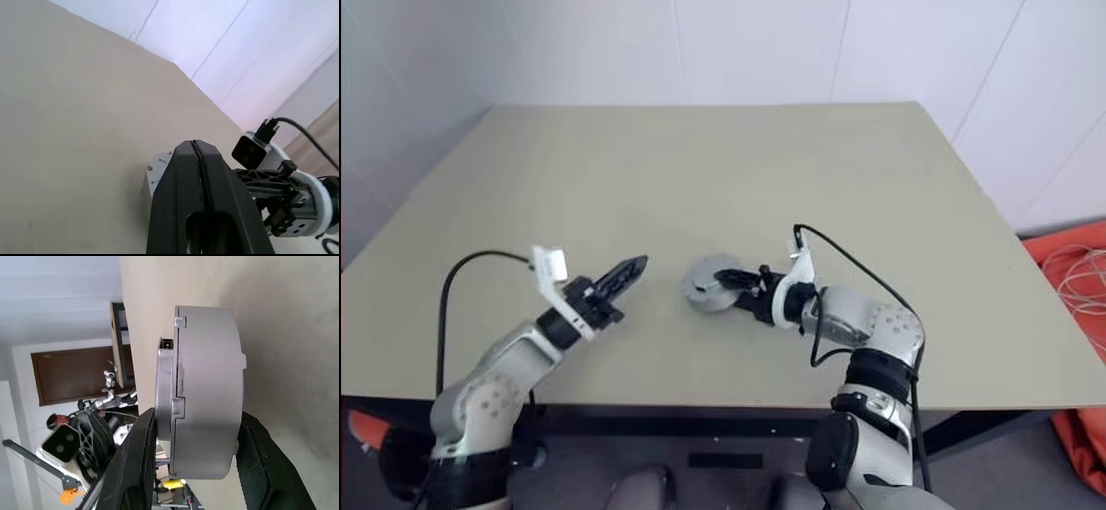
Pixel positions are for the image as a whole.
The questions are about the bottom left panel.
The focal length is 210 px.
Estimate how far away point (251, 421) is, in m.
0.080
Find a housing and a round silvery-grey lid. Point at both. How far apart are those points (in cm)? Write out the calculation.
Housing: at (209, 388), depth ≈ 7.3 cm
Round silvery-grey lid: at (165, 399), depth ≈ 8.6 cm
Offset in the image plane ≈ 1.6 cm
Depth offset = 8.6 - 7.3 = 1.3 cm
Distance = √(offset in the image plane² + depth offset²) = √(1.6² + 1.3²) = 2.1 cm
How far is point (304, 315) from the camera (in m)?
0.089
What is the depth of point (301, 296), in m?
0.089
